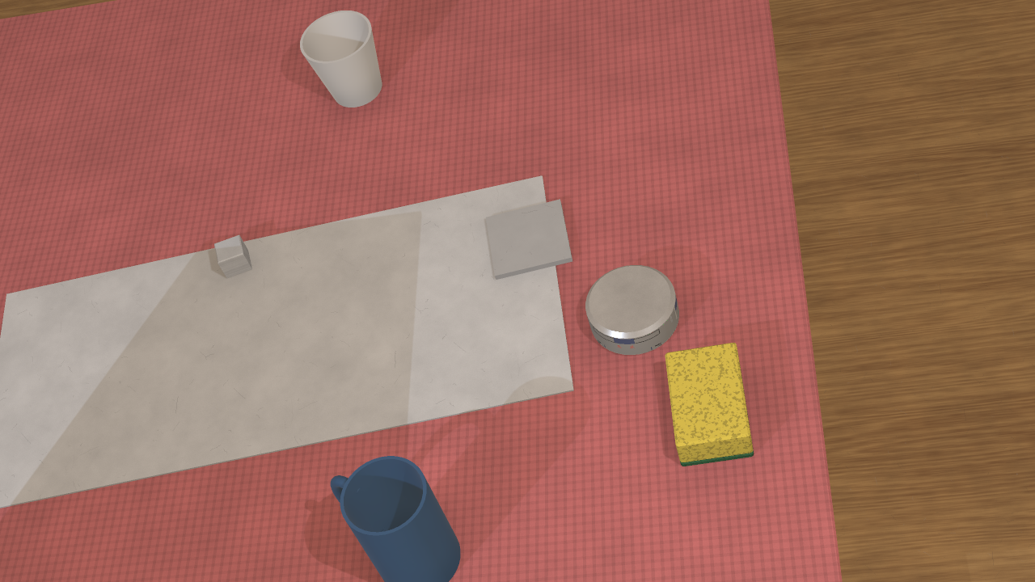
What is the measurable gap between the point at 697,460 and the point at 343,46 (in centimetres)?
66.9

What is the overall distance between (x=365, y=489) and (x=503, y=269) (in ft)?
1.012

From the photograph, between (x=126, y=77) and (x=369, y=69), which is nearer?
(x=369, y=69)

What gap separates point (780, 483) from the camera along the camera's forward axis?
50.83 inches

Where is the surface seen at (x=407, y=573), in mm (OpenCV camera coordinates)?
(-92, 238, 1266)

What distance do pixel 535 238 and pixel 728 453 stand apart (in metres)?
0.323

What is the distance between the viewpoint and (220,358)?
1.507 meters

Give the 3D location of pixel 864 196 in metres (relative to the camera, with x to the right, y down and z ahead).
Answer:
(0.513, -0.140, 2.219)

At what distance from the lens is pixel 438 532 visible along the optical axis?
4.130 feet

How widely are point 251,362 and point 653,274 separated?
411 mm

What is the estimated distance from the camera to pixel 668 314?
1383mm

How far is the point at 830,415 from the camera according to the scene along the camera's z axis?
201.1 cm

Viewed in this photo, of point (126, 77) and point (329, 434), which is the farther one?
point (126, 77)

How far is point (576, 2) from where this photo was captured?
1.711 metres

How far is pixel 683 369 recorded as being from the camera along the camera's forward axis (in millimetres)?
1338

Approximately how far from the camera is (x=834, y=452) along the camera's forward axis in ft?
6.486

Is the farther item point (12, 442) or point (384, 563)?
point (12, 442)
